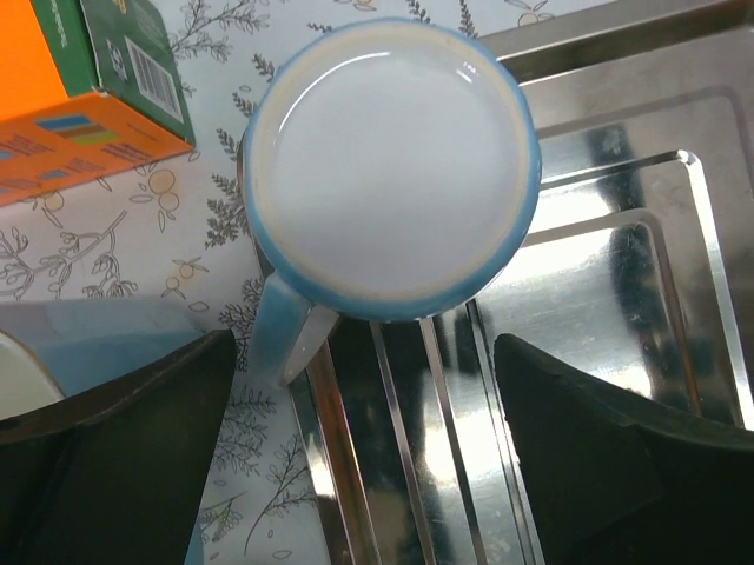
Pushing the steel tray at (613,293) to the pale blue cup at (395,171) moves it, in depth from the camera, closer
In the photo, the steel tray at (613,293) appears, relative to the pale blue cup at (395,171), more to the right.
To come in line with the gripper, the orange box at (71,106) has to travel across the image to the right.
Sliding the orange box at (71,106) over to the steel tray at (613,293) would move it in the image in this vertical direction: down.
